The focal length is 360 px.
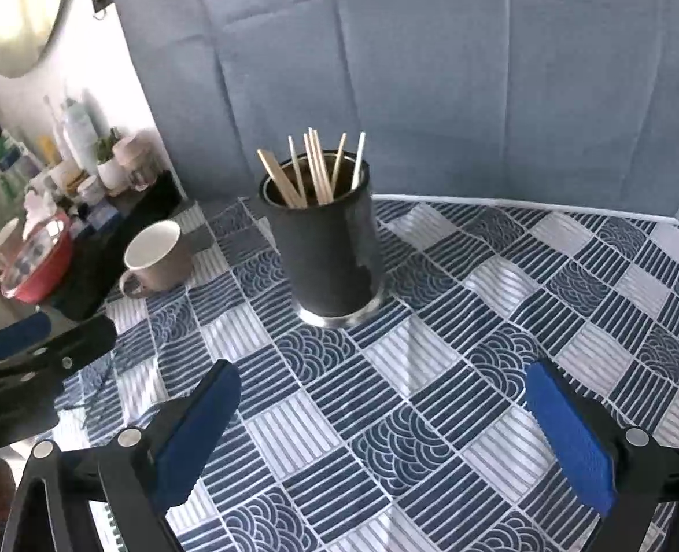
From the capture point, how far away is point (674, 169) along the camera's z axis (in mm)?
345

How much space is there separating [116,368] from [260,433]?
24.8 cm

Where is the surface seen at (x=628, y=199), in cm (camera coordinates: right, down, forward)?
(46.0, -12.0, 42.1)

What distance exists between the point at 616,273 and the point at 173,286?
25.43 inches

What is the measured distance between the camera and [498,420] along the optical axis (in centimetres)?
30.0

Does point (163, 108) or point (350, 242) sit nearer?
point (350, 242)

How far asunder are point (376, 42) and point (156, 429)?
0.46m

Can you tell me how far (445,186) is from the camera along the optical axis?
52.0 cm

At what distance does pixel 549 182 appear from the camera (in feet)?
1.49

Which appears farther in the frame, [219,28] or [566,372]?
[219,28]

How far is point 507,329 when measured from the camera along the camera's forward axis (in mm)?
367

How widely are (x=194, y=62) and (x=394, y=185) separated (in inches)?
15.12

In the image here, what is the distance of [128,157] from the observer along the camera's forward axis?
56.1 centimetres

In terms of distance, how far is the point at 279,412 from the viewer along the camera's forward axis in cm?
35.0

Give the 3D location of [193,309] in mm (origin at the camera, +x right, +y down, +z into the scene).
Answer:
(-205, 48, 469)

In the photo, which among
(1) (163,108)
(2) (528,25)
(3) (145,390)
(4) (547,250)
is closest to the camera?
(2) (528,25)

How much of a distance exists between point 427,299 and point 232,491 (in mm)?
310

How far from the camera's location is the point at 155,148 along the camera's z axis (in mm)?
607

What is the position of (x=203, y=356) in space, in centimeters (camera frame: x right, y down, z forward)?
(-17.0, 10.0, 41.4)

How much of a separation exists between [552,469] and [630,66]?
483 mm

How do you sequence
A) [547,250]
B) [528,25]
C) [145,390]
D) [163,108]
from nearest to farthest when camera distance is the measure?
[528,25] → [145,390] → [547,250] → [163,108]

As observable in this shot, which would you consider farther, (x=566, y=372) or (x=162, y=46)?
(x=162, y=46)

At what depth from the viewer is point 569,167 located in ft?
1.39
